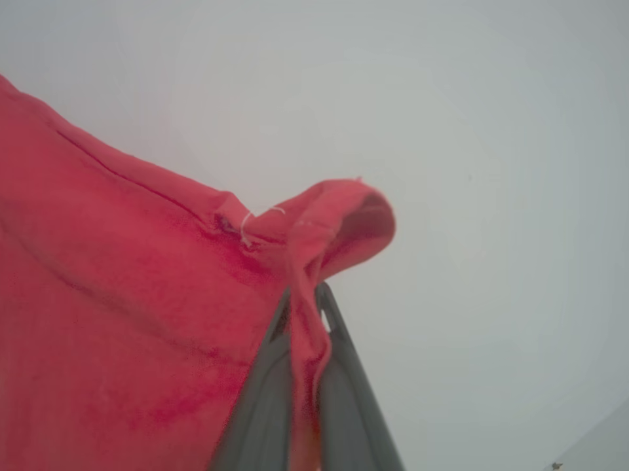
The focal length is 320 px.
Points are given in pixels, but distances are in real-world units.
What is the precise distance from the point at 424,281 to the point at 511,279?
76 mm

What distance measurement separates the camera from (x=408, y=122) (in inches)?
10.14

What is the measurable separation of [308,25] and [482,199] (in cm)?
19.4

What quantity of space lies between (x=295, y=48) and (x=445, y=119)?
0.129 metres

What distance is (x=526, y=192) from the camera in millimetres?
271

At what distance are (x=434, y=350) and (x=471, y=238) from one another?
0.335 feet

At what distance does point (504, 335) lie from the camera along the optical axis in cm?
29.1

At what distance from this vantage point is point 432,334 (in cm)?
28.6

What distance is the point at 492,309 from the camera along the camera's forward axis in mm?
287

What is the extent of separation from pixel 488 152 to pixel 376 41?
125mm

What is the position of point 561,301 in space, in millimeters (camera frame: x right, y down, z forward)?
(216, 58, 289)

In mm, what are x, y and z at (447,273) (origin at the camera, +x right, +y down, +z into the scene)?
(113, 32, 280)

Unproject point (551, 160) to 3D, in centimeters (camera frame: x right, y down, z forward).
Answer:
(19.3, -6.1, 26.8)

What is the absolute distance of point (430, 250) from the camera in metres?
0.276

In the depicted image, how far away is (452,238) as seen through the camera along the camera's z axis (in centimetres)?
27.5

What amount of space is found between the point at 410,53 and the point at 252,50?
121mm

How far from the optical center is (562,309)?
0.290 metres

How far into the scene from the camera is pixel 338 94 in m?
0.252
